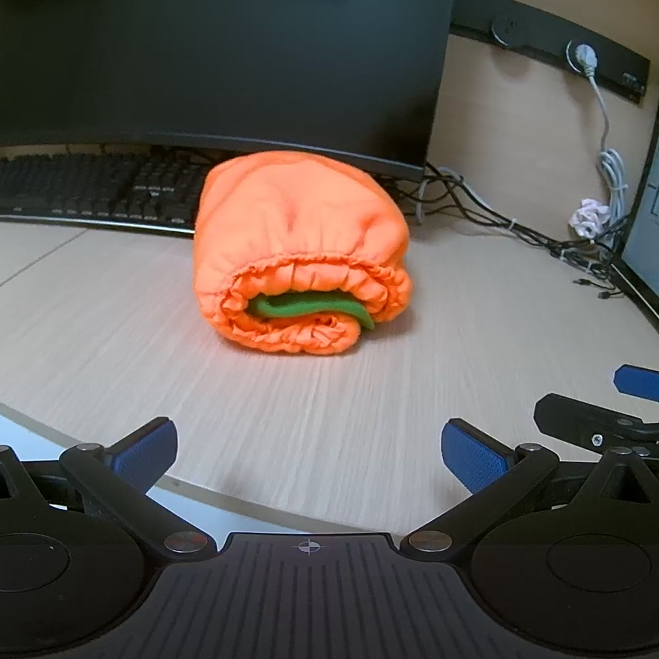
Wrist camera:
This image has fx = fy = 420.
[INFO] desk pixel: [85, 332]
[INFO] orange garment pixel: [301, 232]
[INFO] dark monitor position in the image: [207, 49]
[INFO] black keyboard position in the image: [85, 193]
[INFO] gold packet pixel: not found
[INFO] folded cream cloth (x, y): no folded cream cloth in this image
